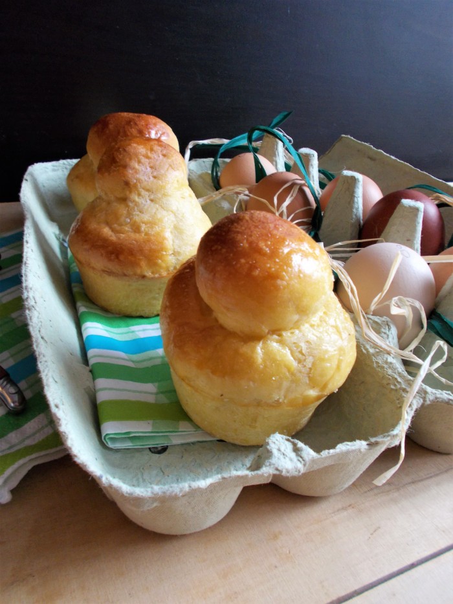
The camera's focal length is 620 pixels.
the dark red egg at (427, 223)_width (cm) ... 4.4
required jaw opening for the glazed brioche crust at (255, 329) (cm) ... 7.8
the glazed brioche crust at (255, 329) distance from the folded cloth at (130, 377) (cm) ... 7.7
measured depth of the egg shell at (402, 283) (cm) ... 29.9
